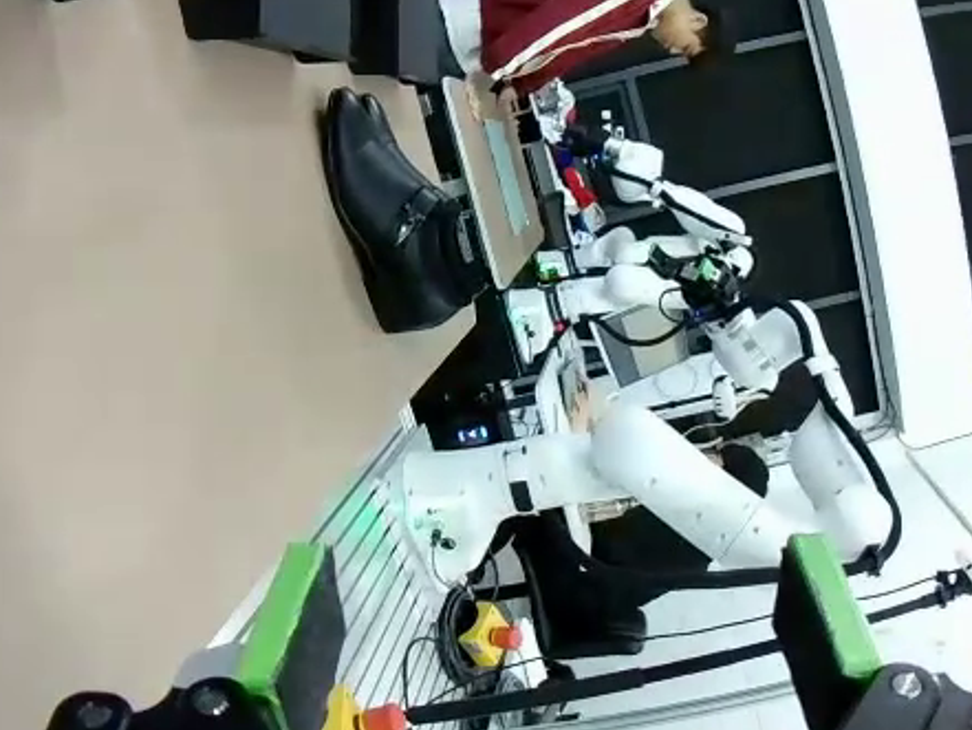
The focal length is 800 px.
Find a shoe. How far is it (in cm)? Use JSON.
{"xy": [417, 256], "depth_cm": 80.8}
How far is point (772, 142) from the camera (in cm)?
448.5
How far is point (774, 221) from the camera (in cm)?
459.6
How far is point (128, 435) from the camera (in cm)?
39.6
